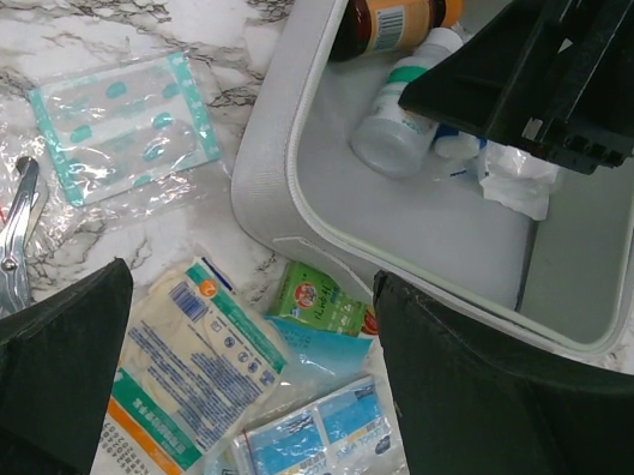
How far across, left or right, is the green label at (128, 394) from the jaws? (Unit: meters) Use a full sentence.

I need to move sideways to line up with the green label at (128, 394), and the move is 0.068 m left.

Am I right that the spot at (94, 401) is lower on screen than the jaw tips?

Yes.

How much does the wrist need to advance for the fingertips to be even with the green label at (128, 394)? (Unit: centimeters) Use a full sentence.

Along the tool axis, the green label at (128, 394) sits beyond the tool tip by 1.1 cm.

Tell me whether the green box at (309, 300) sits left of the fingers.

no

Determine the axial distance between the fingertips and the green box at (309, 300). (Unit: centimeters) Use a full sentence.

For the fingertips to be even with the green box at (309, 300), the arm must advance 6.5 cm.

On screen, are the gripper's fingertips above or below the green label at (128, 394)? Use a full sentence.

The gripper's fingertips appear above the green label at (128, 394) in the photo.

